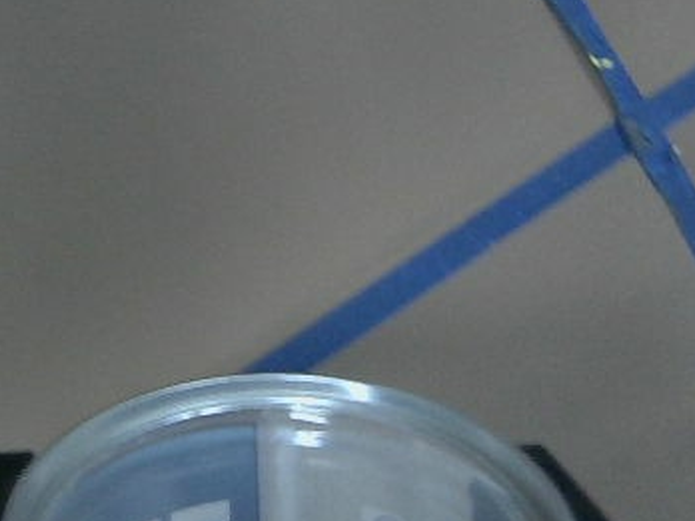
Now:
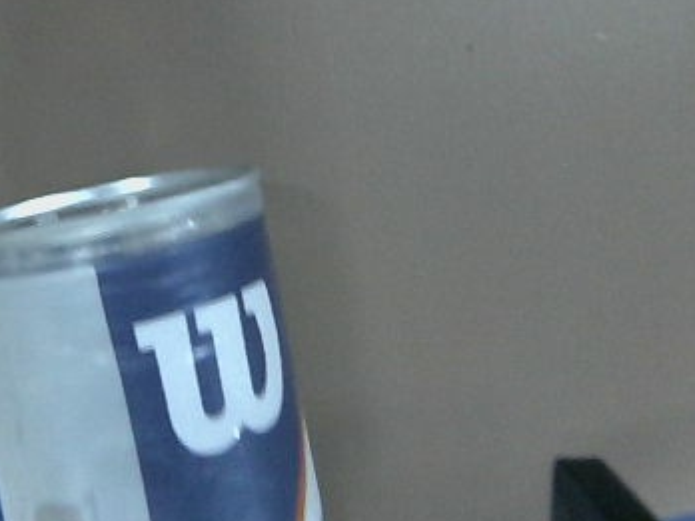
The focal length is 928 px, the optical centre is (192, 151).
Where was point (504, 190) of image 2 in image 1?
out of view
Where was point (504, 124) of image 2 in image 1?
out of view
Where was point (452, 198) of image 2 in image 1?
out of view
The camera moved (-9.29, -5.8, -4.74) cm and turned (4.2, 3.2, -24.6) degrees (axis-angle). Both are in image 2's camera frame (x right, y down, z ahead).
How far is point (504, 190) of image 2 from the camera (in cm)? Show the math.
Same point in image 1: out of view, so can't triangulate
Depth ≈ 27.7 cm
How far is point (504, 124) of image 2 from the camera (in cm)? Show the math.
Same point in image 1: out of view, so can't triangulate
Depth ≈ 27.7 cm
